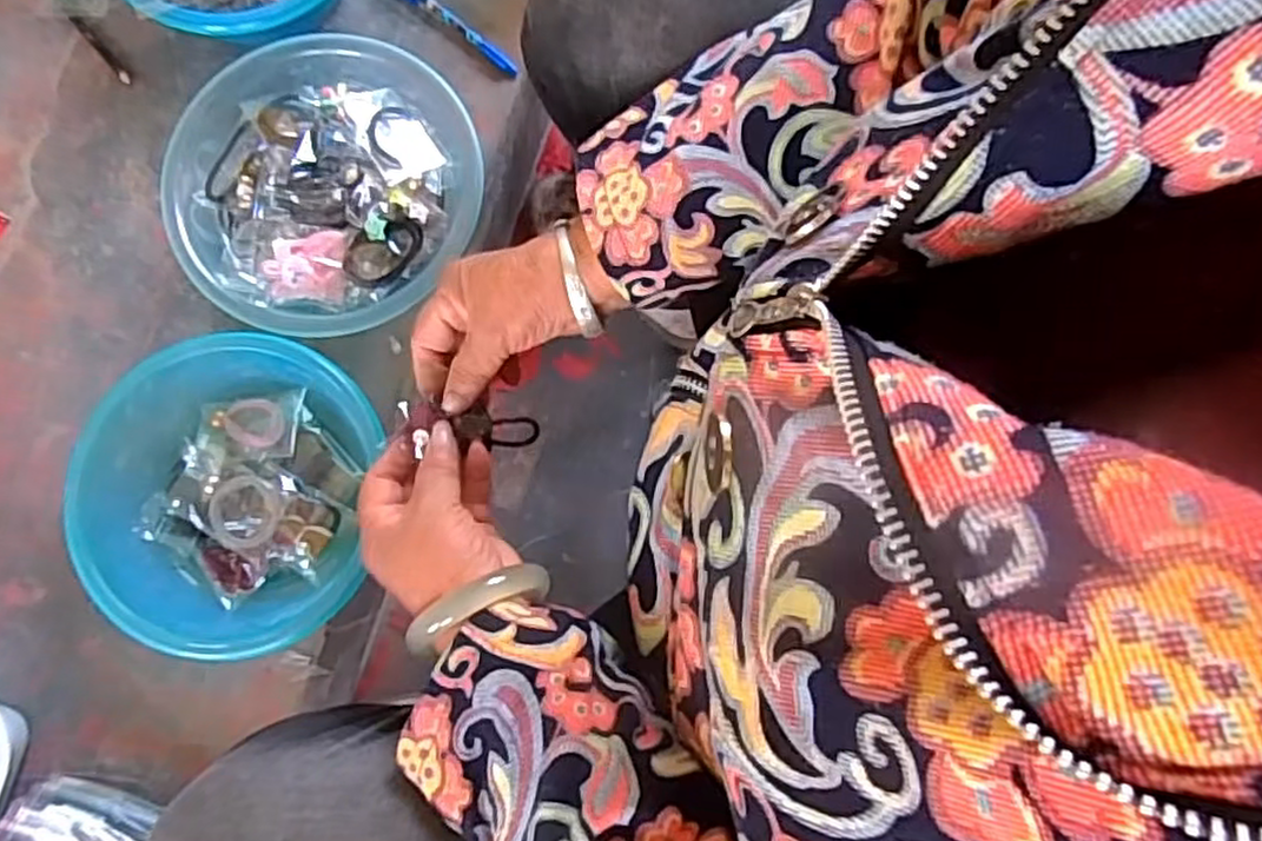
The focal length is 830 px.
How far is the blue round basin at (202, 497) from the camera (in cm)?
62.0
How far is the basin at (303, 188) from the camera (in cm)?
66.8
